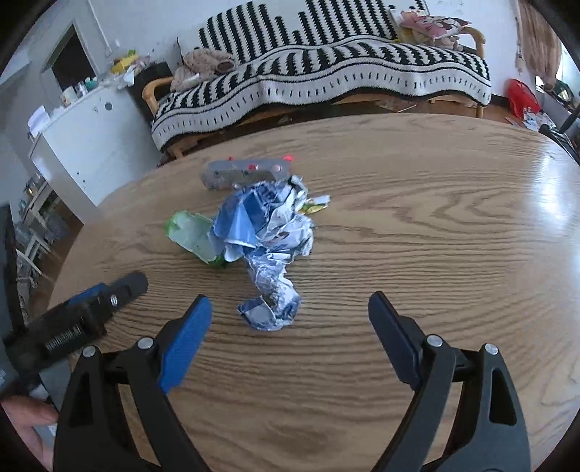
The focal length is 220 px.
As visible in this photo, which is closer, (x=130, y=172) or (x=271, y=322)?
(x=271, y=322)

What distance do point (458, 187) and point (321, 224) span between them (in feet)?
0.489

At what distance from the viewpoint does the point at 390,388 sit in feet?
0.339

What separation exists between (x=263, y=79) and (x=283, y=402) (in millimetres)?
933

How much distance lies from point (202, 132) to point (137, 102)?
94.1 cm

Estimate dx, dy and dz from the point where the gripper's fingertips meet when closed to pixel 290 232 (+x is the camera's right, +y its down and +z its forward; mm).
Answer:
(-1, -40, 22)

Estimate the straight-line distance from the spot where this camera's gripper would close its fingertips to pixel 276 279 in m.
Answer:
0.019

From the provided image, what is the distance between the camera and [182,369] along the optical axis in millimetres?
70

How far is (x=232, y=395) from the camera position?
0.406 ft

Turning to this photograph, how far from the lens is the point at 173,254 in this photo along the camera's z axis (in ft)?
0.731

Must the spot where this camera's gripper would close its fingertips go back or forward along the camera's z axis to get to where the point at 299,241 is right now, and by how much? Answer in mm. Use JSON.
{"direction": "forward", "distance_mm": 29}

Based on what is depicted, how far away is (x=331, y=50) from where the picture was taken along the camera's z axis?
664mm

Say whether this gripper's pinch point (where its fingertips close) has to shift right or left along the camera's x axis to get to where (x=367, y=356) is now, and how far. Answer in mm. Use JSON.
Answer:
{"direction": "right", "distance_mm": 47}

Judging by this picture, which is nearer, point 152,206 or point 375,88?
point 152,206

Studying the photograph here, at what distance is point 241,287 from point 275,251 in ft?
0.159

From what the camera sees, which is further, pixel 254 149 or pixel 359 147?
pixel 254 149

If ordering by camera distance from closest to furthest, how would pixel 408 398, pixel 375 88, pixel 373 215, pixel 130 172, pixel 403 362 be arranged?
pixel 403 362, pixel 408 398, pixel 373 215, pixel 375 88, pixel 130 172

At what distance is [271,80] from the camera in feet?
2.297

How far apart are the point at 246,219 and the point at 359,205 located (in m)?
0.114

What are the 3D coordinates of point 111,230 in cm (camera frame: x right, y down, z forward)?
(-33.2, -1.4, 31.6)

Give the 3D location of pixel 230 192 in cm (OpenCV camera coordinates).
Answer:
(-7.3, -5.4, 25.7)

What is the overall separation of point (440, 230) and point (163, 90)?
1416 millimetres

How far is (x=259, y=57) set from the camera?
96.8cm

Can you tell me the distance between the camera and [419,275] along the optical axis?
5.56 inches

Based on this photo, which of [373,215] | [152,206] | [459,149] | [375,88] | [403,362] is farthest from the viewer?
[375,88]

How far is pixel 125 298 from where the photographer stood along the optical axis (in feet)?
0.396

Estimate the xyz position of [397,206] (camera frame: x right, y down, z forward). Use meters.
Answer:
(0.095, -0.028, 0.182)
